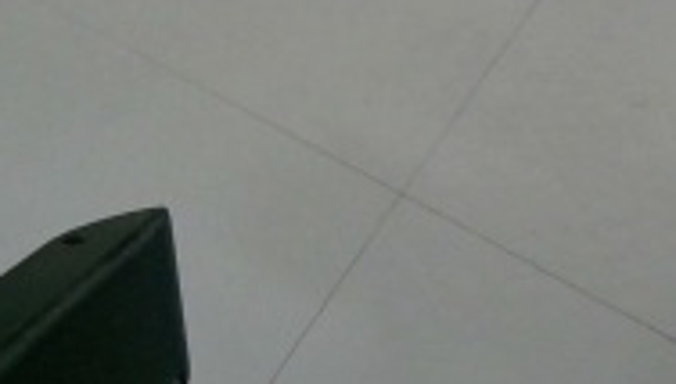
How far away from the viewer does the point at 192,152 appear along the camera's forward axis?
22.9 cm

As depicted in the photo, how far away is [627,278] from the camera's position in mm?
181

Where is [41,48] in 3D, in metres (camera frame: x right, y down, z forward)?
(-0.088, -0.044, 0.259)

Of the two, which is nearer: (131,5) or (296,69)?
(296,69)

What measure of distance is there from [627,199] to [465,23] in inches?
2.82

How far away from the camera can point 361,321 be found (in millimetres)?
195

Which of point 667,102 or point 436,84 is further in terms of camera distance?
point 436,84

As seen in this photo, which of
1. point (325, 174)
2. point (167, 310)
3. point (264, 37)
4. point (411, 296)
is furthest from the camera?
point (264, 37)

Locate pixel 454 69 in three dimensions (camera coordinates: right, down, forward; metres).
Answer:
(0.033, -0.034, 0.219)

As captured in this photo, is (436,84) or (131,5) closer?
(436,84)

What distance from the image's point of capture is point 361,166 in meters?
0.213

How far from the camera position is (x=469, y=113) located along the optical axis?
0.695 feet

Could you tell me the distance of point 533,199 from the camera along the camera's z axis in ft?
0.644

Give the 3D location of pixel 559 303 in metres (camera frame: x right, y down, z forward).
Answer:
(0.054, 0.027, 0.183)

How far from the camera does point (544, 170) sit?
7.83 inches

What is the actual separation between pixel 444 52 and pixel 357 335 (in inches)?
3.31

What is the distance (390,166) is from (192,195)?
0.054 meters

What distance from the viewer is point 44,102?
0.818 feet

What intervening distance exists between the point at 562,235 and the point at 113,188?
0.405 ft

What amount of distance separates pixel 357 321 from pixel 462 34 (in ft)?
0.288

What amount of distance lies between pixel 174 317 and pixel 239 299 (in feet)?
0.379

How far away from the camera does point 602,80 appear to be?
205 millimetres

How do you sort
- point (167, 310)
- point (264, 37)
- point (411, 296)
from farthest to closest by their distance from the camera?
point (264, 37) > point (411, 296) > point (167, 310)
